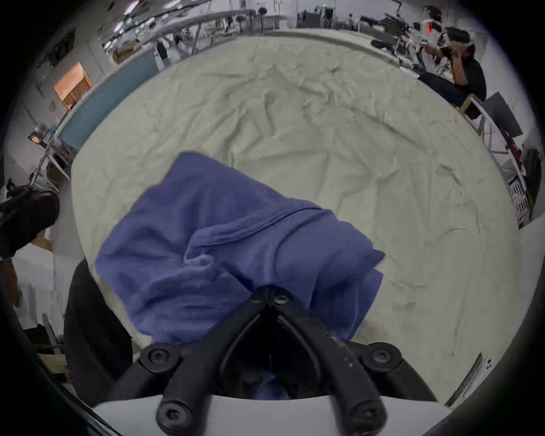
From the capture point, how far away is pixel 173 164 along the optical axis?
17.2 cm

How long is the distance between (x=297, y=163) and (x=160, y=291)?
170 millimetres

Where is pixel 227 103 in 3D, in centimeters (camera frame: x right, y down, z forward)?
(-7.5, -18.9, 21.4)

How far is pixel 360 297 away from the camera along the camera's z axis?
9.4 cm

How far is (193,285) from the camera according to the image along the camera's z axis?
0.092 metres

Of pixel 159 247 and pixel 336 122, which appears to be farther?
pixel 336 122

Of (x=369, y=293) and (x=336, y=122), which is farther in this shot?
(x=336, y=122)

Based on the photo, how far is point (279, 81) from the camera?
0.234 meters

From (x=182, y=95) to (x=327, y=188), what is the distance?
35.8cm

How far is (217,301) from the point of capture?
88 mm

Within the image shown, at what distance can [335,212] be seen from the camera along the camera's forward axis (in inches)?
5.67

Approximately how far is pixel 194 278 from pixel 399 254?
0.592 ft

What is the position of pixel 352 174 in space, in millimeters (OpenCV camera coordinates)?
(87, -48, 158)

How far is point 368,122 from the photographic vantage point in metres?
0.189

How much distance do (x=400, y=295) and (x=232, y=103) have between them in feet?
1.104

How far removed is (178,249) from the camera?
10.6cm

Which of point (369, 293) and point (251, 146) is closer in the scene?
point (369, 293)

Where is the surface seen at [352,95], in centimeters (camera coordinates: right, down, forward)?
(14.7, -22.6, 21.6)

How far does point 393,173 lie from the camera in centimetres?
15.7

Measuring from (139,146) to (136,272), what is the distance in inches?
9.35

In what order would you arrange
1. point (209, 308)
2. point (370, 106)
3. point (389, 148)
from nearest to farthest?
point (209, 308), point (389, 148), point (370, 106)

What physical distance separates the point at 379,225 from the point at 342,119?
15.7cm

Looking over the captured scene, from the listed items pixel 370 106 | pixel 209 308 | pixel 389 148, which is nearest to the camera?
pixel 209 308
